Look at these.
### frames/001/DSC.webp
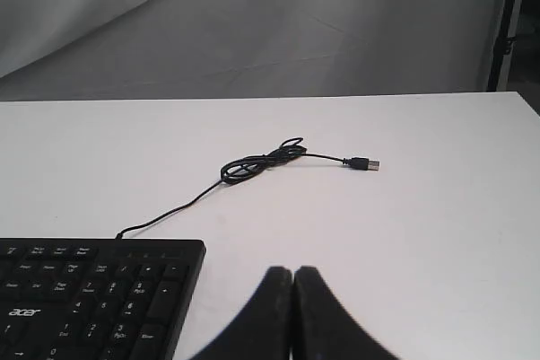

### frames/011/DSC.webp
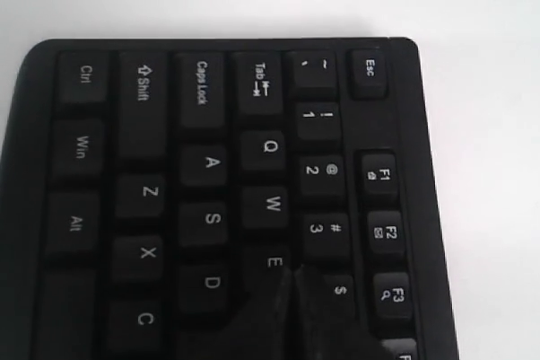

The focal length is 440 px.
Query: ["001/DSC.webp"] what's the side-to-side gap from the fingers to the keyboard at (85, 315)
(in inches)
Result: Estimate: 5.5 in left.
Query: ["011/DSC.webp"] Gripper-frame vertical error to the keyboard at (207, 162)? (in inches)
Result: Just 1.4 in up.
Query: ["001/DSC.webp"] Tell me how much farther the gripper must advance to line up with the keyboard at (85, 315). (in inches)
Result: About 6.4 in, forward only.
